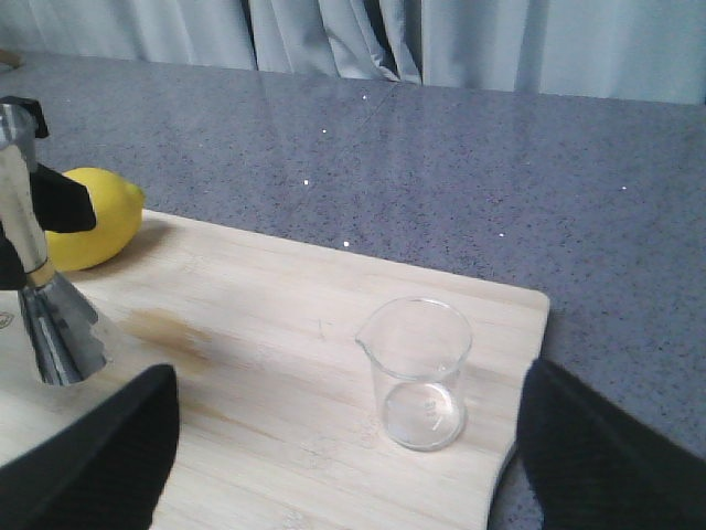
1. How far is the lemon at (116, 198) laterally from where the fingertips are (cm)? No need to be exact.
17cm to the left
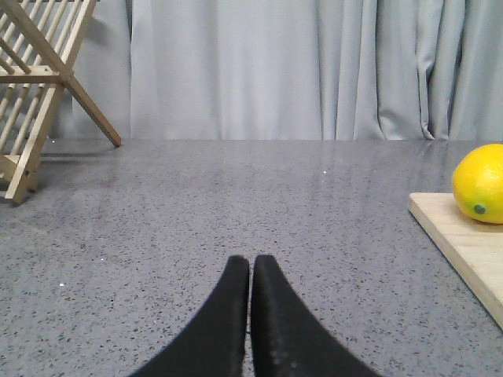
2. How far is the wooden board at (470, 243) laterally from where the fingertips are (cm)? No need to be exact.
17cm to the right
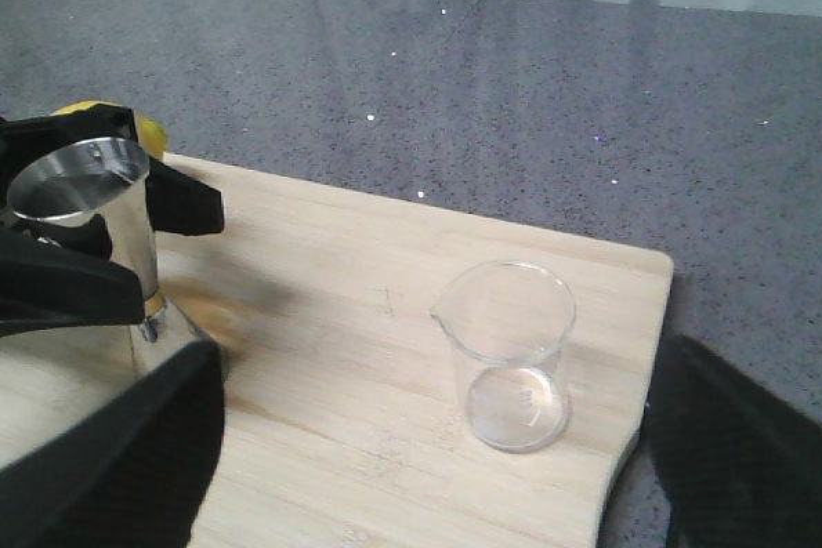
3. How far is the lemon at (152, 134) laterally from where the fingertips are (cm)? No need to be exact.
17cm to the left
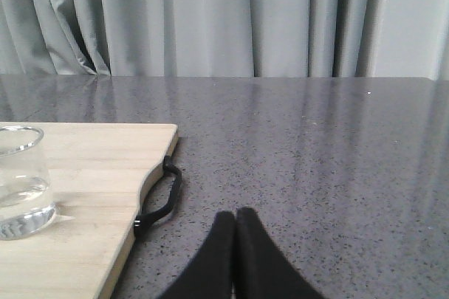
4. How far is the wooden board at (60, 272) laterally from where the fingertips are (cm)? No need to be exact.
10cm to the left
